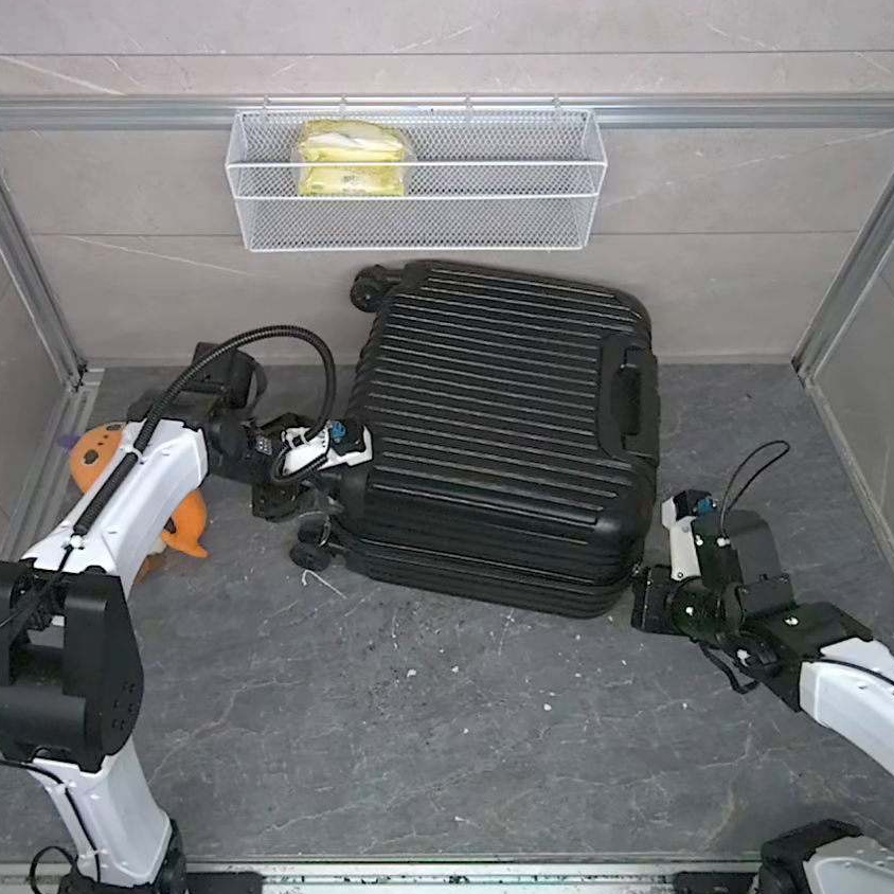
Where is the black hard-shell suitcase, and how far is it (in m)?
(506, 426), 0.886 m
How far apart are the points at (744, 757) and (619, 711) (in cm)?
13.8
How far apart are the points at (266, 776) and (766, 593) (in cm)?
54.8
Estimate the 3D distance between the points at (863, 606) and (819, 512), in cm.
14.2
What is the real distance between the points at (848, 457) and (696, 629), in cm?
62.7
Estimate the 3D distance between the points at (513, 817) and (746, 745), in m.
0.276
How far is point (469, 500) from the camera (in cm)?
82.2
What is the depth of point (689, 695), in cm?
89.9
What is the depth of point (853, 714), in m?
0.550
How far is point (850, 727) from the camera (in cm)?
55.6
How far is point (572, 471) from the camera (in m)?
0.844
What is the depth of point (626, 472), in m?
0.853
